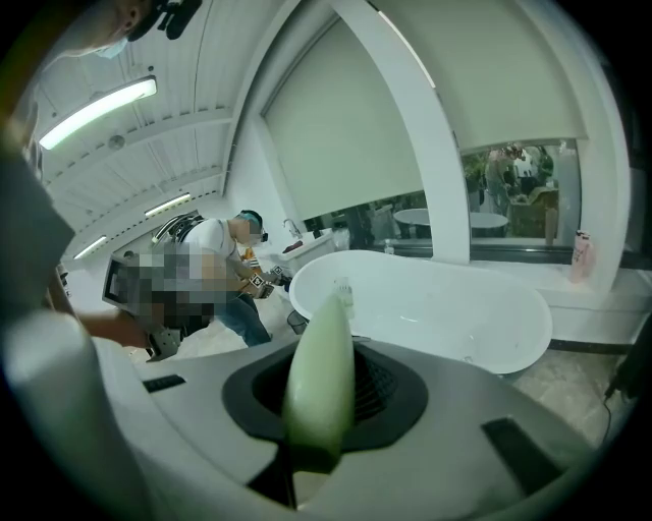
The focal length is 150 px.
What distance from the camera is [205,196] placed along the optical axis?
4.26 metres

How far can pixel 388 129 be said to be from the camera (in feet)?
2.49

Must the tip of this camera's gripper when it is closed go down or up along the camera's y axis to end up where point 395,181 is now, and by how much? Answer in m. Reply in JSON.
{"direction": "up", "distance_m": 0.569}

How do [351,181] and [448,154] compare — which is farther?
[351,181]

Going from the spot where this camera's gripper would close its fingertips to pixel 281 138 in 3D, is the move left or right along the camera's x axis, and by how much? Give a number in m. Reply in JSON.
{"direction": "left", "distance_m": 0.530}

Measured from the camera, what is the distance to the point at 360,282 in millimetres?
1098

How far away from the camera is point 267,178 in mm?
1803

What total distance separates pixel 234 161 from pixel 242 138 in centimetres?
82.0

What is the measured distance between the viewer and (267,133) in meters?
1.61

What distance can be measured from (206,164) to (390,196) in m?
4.07

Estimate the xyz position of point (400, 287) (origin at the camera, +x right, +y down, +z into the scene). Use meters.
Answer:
(0.483, 0.187, 0.942)

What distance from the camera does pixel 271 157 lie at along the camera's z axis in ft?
5.53

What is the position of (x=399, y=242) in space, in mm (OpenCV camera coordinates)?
(741, -166, 1478)

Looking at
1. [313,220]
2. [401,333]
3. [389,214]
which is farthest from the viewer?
[313,220]

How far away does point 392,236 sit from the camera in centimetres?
151.8

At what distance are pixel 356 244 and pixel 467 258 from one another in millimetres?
989

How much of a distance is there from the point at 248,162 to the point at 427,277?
2796 mm

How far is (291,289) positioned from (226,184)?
468.5cm

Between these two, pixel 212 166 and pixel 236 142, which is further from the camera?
pixel 212 166

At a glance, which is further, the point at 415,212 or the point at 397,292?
the point at 415,212

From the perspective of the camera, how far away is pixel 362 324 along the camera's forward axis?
3.391 feet

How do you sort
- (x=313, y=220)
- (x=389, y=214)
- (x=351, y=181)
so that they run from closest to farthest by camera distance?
(x=351, y=181)
(x=389, y=214)
(x=313, y=220)

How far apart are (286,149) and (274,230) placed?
117.6 centimetres

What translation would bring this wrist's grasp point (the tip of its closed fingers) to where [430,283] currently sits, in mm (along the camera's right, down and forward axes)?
(616, 92, 696)

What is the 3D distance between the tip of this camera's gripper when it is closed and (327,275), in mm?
993

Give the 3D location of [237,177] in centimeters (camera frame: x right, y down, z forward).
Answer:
(-186.2, -170.1, 272.3)

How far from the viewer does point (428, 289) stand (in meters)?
0.82
